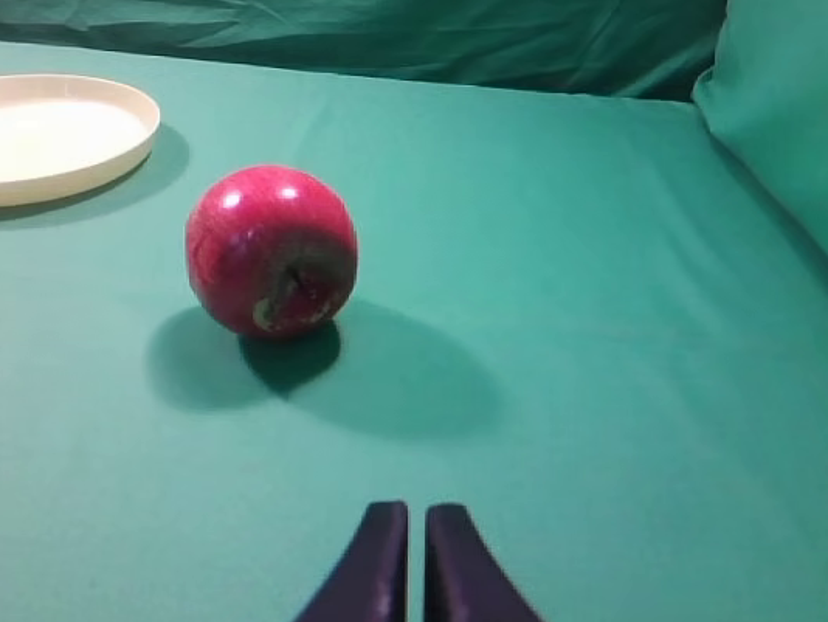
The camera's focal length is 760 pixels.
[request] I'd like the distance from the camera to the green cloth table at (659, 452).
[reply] Maybe 13.0 inches.
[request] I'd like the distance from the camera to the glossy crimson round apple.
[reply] Maybe 12.9 inches.
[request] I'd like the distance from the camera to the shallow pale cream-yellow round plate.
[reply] Maybe 21.0 inches.
